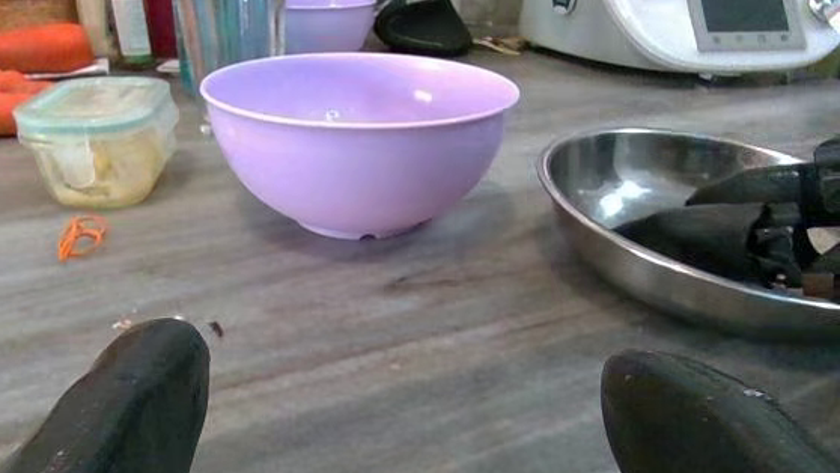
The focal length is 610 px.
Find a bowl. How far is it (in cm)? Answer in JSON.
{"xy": [359, 136], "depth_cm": 21.5}
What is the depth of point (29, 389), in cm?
19.2
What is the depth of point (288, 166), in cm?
23.4
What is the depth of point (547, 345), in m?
0.212
